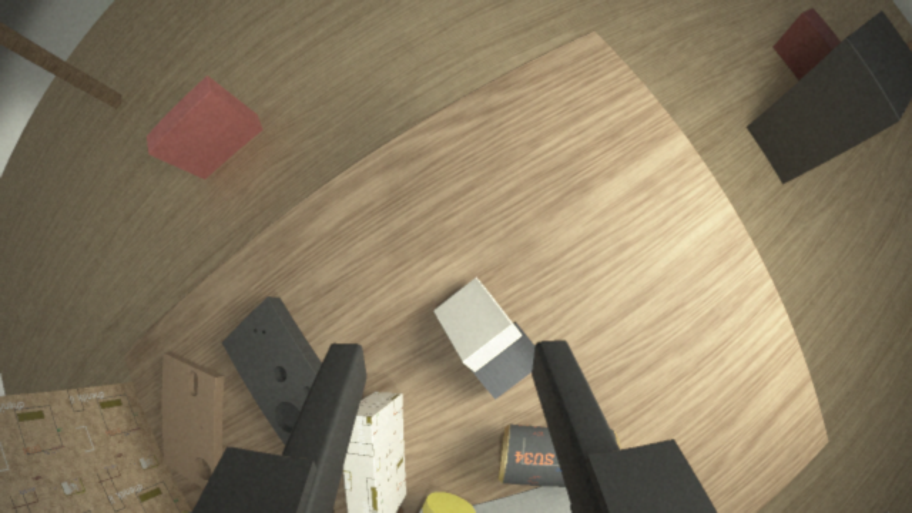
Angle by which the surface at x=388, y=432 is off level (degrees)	90
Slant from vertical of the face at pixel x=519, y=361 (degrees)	90
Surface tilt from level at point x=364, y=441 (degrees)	0
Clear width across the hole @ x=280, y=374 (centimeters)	2
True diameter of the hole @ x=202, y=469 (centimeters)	4
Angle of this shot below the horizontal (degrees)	79
